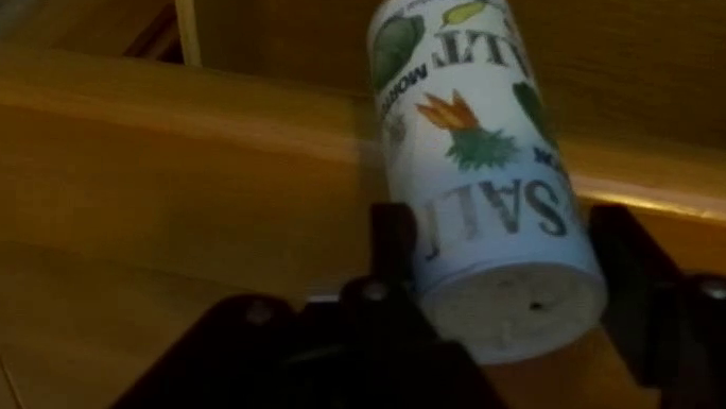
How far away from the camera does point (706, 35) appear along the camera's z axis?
475 mm

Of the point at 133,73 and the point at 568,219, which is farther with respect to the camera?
the point at 133,73

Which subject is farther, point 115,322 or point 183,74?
point 115,322

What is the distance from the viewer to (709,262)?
272 mm

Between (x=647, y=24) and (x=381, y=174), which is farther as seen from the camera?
(x=647, y=24)

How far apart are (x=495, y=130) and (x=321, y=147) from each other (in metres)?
0.117

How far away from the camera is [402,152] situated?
17.8 cm

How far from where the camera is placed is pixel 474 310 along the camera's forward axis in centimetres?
15.9

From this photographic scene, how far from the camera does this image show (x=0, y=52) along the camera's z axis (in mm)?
307

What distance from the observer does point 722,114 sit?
506mm

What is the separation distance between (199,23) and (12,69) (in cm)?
13.8

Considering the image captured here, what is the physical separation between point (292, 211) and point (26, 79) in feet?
0.377

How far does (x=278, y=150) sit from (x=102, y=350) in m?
0.180

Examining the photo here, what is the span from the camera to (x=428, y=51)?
18.7 centimetres

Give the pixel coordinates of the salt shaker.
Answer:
(473,132)

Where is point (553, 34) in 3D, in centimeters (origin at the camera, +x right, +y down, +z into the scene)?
(12.3, -11.0, 49.7)

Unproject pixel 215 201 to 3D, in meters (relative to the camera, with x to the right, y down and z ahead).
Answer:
(-0.058, -0.001, 0.307)

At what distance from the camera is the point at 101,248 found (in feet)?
1.125
